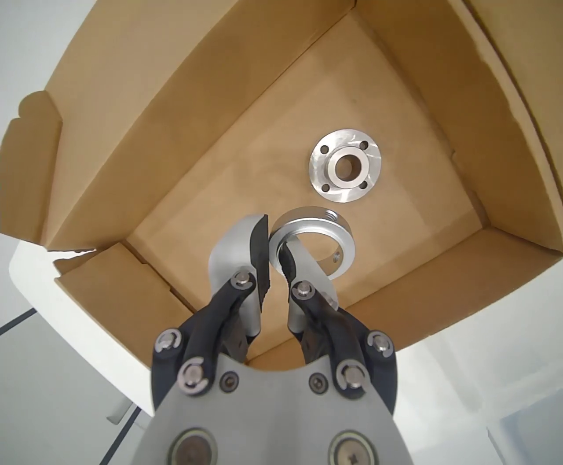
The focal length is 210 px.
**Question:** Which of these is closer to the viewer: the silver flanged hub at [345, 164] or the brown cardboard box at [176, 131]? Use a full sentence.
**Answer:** In the depth comparison of the silver flanged hub at [345, 164] and the brown cardboard box at [176, 131], the closer one is the brown cardboard box.

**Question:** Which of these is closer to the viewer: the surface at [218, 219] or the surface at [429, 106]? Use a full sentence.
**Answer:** In the depth comparison of the surface at [218, 219] and the surface at [429, 106], the closer one is the surface at [429, 106].

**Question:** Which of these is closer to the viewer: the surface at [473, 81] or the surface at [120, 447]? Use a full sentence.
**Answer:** In the depth comparison of the surface at [473, 81] and the surface at [120, 447], the closer one is the surface at [473, 81].

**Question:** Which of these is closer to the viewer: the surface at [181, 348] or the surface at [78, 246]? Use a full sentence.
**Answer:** In the depth comparison of the surface at [181, 348] and the surface at [78, 246], the closer one is the surface at [181, 348].

